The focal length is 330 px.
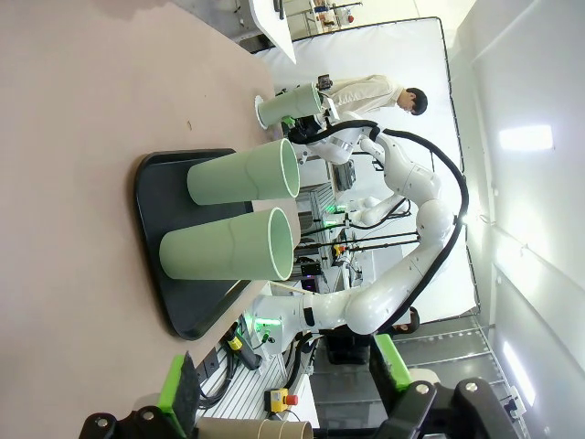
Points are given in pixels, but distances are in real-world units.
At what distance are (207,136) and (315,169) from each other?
2411 mm

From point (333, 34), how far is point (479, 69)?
2.062 meters

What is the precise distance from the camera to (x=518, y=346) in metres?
2.996

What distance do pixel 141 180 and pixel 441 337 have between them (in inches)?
172.20

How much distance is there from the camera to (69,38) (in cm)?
26.1

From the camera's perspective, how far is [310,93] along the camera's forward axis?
31.52 inches

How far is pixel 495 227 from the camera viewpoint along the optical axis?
360.3 cm

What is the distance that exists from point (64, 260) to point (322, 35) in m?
3.356

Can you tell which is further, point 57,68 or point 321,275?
point 321,275

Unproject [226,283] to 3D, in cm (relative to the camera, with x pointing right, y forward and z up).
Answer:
(-10.6, 56.9, -10.0)

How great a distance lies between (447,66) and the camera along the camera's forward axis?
2.930 m

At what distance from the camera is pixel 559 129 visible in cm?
212.3

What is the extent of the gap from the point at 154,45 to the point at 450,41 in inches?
177.41

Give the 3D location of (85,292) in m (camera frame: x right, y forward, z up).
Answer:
(-0.197, 0.279, -0.064)

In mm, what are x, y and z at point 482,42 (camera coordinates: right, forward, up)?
(2414, 3150, 2275)

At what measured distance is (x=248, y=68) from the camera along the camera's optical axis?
80.8 cm

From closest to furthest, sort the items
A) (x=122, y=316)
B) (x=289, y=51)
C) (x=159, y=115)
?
(x=122, y=316) → (x=159, y=115) → (x=289, y=51)

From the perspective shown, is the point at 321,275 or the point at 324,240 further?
the point at 321,275

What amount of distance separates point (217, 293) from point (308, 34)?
3.659 meters

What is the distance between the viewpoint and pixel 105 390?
0.275m

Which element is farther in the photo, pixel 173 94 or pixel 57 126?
pixel 173 94

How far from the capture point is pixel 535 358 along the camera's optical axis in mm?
2621

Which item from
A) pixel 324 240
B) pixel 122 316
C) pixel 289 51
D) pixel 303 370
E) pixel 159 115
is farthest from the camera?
pixel 324 240
